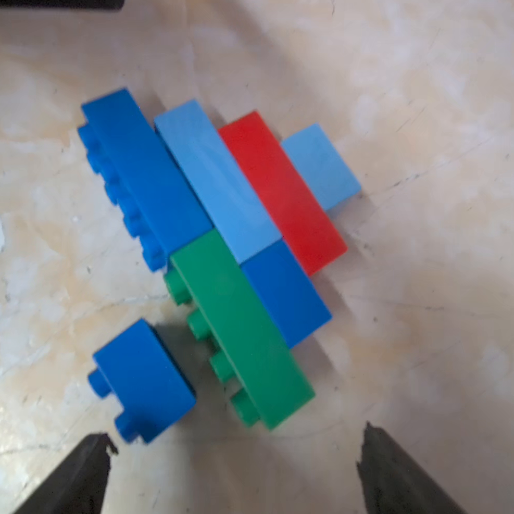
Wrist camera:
With respect to the gripper tips, the lateral displacement of the green strip is 0.3 centimeters to the right.
For the fingers to line up with the heart, the hand should shift 0.1 centimeters to the left.
Counting only the direction the gripper points, the green strip is ahead of the jaw tips by 3.6 centimeters.
